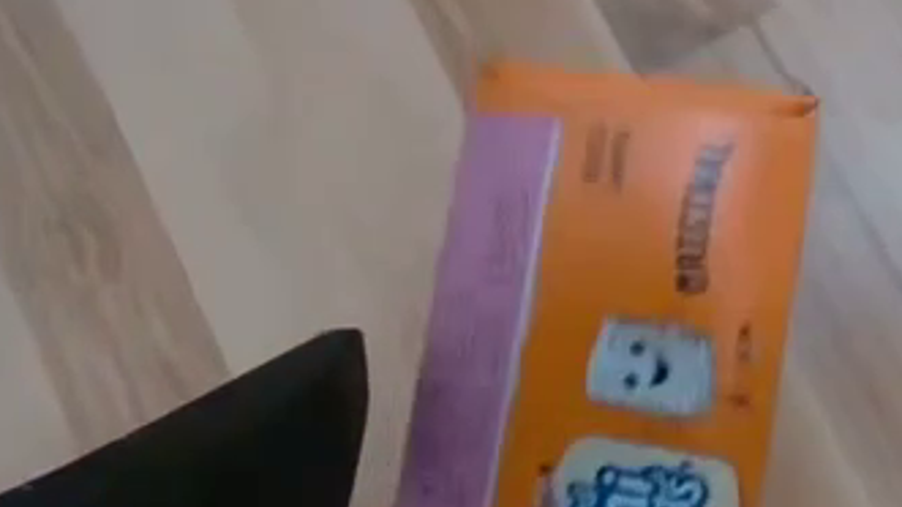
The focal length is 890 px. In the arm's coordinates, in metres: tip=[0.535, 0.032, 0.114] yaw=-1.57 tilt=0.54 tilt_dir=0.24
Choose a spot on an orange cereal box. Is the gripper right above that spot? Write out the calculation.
Orange cereal box: at (606, 366)
Spot straight below the gripper: (653, 371)
Error right in the image ≈ -0.005 m
Error up in the image ≈ 0.000 m
Image right, in the arm's axes = (cos(yaw), sin(yaw)) = (cos(-1.57), sin(-1.57)) = (0.001, -1.000)
Image up, in the arm's axes = (-sin(yaw), cos(yaw)) = (1.000, 0.001)
Move = error right × image right + error up × image up = -0.005 × (0.001, -1.000) + 0.000 × (1.000, 0.001) = (0.000, 0.005) m
Goal = tip + move = (0.535, 0.032) + (0.000, 0.005) = (0.535, 0.037) m
Length of the move = √(0.000² + 0.005²) = 0.005 m
Lined up (within 0.02 m)? 0.005 < 0.02, so yes
